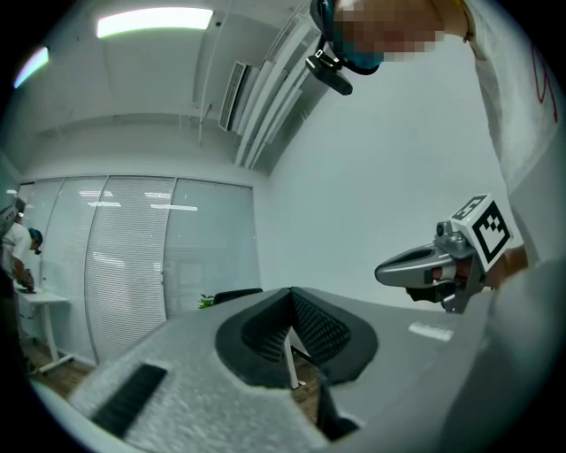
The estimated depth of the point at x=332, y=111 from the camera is 1.21 meters.
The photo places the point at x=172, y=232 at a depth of 1.51 meters.
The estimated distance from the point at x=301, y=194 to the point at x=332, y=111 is 1.09 meters.
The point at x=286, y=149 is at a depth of 2.08 meters.
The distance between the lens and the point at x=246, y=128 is 1.73 meters.
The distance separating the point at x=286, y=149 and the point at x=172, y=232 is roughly 2.17 meters.
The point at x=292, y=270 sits 1.66 meters from the camera.
